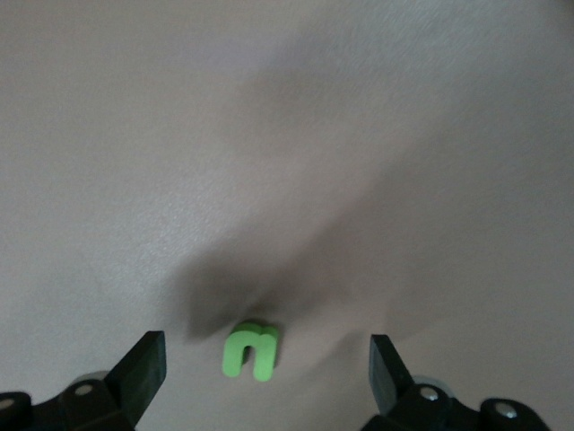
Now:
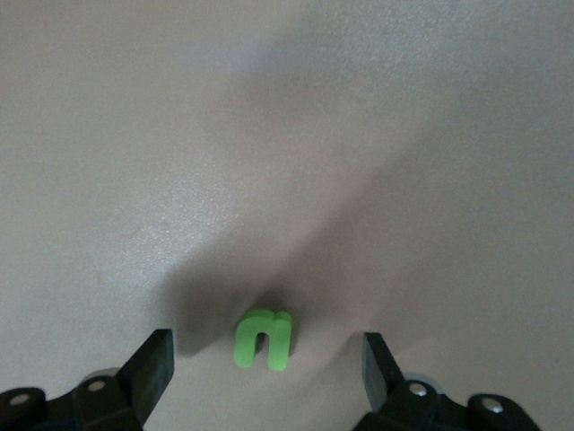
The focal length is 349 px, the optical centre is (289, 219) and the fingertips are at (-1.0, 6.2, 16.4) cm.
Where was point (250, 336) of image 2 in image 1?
[237, 349]
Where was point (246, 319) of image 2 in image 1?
[235, 332]
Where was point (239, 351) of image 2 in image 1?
[227, 362]
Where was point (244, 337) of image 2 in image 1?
[232, 349]
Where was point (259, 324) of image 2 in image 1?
[246, 338]
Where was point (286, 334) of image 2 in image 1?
[271, 348]
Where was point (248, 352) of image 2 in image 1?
[235, 363]
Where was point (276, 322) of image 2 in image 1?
[262, 337]
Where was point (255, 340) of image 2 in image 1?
[242, 352]
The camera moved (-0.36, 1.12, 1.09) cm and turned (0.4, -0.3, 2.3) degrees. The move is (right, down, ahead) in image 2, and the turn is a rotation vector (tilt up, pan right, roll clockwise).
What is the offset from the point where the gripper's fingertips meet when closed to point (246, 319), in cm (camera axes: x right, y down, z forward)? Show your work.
In image 1: (235, 332)
Lens distortion: small
Without the rotation = (235, 332) rotated by (-0.4, 0.3, -2.3) degrees = (241, 337)
Parallax in y = 337 - 319 = 18 px
Pixels from centre = 337 - 219 = 118 px
Depth = (focal length × move down - pixels from centre × move ahead) / parallax = (349 × 1.12 - 118 × 1.09) / 18 = (390.88 - 128.62) / 18 = 262.26 / 18 = 14.6 cm
Right of the camera = (x - centre x) × depth / focal length = (246 - 289) × 14.6 / 349 = -1.8 cm
Down from the camera = (y - centre y) × depth / focal length = (319 - 219) × 14.6 / 349 = 4.2 cm
From the fingertips = (right, down, depth) - fingertips = (-1.8, 4.2, 14.6) - (-1.0, 6.2, 16.4) = (-0.8, -2.0, -1.8) cm
If I closed now, would that point be between the fingertips? no
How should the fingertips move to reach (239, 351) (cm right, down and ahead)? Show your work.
In image 1: (227, 362)
Lens distortion: small
Without the rotation = (227, 362) rotated by (-0.4, 0.3, -2.3) degrees = (235, 367)
Parallax in y = 367 - 351 = 16 px
Pixels from centre = 367 - 219 = 148 px
Depth = (focal length × move down - pixels from centre × move ahead) / parallax = (349 × 1.12 - 148 × 1.09) / 16 = (390.88 - 161.32) / 16 = 229.56 / 16 = 14.3 cm
Right of the camera = (x - centre x) × depth / focal length = (239 - 289) × 14.3 / 349 = -2.0 cm
Down from the camera = (y - centre y) × depth / focal length = (351 - 219) × 14.3 / 349 = 5.4 cm
From the fingertips = (right, down, depth) - fingertips = (-2.0, 5.4, 14.3) - (-1.0, 6.2, 16.4) = (-1.0, -0.8, -2.1) cm
If I closed now, would that point be between the fingertips? yes
